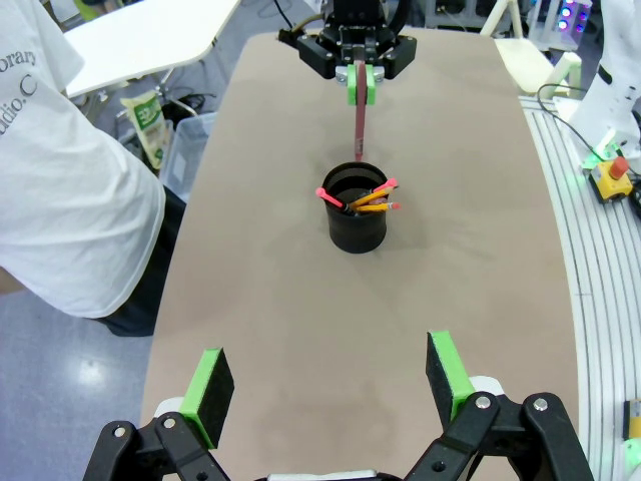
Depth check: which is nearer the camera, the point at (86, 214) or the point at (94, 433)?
The point at (86, 214) is closer.
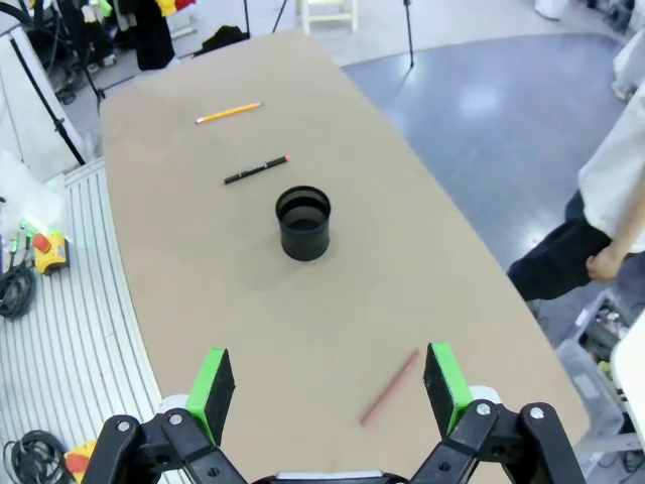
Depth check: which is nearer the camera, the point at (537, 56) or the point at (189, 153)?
The point at (189, 153) is closer.
